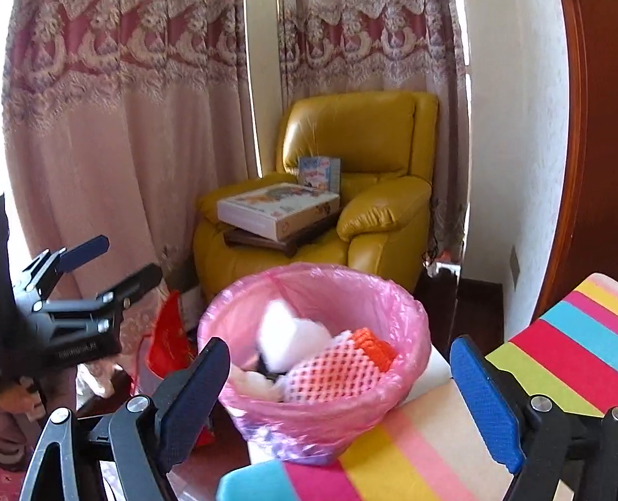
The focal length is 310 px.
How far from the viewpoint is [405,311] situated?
1.009 ft

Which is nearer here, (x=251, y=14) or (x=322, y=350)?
(x=322, y=350)

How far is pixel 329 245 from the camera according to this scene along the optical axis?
1.006 meters

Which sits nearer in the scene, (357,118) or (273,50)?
(357,118)

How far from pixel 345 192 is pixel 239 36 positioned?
3.213 ft

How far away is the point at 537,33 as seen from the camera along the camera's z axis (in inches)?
22.89

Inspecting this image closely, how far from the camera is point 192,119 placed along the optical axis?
126.2 cm

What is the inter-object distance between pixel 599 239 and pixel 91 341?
75.6 centimetres

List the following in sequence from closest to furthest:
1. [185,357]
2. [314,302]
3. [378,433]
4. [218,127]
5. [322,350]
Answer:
[378,433] < [322,350] < [314,302] < [185,357] < [218,127]

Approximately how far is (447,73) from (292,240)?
1.143m

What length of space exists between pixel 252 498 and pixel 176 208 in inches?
51.13

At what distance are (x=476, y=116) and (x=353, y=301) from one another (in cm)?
120.4

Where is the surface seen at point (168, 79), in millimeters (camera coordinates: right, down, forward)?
(-619, -732, 1080)

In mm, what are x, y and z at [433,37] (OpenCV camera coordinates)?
(587, -1082, 1184)

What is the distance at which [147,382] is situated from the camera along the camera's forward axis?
0.798 metres

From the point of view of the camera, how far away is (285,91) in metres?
1.695

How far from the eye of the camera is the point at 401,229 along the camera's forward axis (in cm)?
93.4

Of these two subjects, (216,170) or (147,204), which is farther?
(216,170)

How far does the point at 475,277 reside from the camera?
4.731ft

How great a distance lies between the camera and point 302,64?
165.2 cm

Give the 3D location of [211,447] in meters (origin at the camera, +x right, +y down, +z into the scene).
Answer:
(-0.353, 0.665, 0.862)

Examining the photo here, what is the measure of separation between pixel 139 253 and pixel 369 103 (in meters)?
1.203

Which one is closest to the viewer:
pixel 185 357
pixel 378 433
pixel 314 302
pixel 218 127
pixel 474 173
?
pixel 378 433
